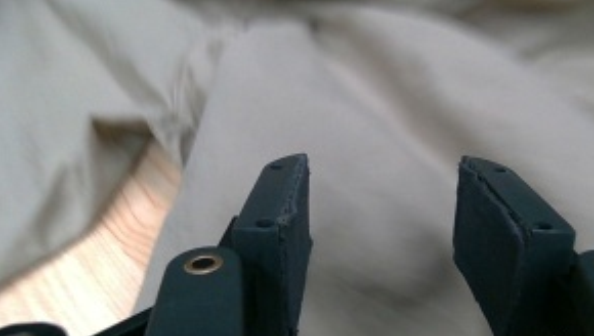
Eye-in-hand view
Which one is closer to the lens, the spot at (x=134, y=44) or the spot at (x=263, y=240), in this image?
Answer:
spot at (x=263, y=240)
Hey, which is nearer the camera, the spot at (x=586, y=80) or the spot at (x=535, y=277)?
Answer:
spot at (x=535, y=277)
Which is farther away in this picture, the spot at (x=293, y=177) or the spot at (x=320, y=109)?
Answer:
spot at (x=320, y=109)
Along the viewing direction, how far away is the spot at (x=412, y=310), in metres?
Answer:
0.142
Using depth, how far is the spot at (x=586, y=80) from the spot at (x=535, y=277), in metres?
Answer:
0.171
